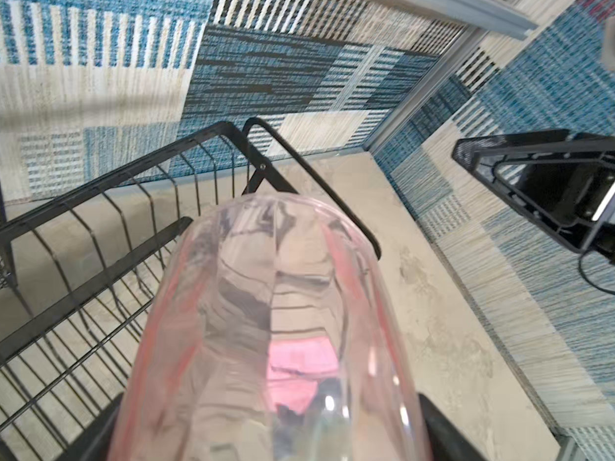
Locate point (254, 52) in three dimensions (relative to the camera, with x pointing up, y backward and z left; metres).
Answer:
(0.230, -0.444, 0.075)

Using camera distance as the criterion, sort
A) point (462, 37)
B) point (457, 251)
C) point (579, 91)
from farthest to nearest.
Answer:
point (457, 251)
point (462, 37)
point (579, 91)

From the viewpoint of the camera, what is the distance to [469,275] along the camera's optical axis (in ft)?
2.74

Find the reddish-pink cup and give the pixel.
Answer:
(266, 345)

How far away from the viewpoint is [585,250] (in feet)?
0.75

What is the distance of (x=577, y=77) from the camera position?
2.023 feet

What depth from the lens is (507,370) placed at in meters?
0.76

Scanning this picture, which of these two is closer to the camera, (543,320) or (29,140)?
(29,140)

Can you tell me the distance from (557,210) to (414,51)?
1.749 ft

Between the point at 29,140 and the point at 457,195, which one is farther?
the point at 457,195

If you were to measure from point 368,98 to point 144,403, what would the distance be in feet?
2.42

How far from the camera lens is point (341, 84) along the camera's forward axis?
0.62m

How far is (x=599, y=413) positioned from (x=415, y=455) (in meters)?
0.88

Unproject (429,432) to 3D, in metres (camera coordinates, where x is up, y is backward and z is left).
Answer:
(-0.044, -0.083, -0.028)

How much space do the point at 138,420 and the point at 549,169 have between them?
10.68 inches

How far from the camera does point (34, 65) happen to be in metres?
0.29

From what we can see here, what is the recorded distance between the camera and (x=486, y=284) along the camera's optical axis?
0.81 m

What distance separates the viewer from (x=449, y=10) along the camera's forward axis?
1.475 feet
